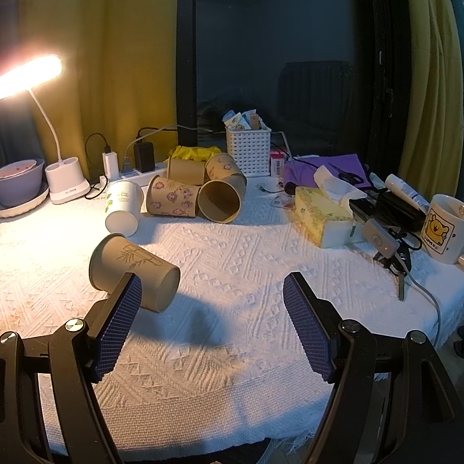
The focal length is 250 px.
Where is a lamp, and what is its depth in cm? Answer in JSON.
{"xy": [68, 184], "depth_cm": 52.7}
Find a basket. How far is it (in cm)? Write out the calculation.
Location: (248, 148)
Edges: (248, 130), (250, 177)
Size in pixels = √((250 - 248)² + (177 - 130)²) = 47 px
Actual size ≈ 11.1 cm
Depth = focal length × actual size / size in pixels = 250 × 11.1 / 47 = 59.0 cm
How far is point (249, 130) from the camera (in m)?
0.549
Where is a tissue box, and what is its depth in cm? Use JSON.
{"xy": [331, 226], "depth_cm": 32.0}
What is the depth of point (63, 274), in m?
0.292
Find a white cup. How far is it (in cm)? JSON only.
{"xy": [124, 197], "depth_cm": 38.0}
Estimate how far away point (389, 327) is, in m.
0.198
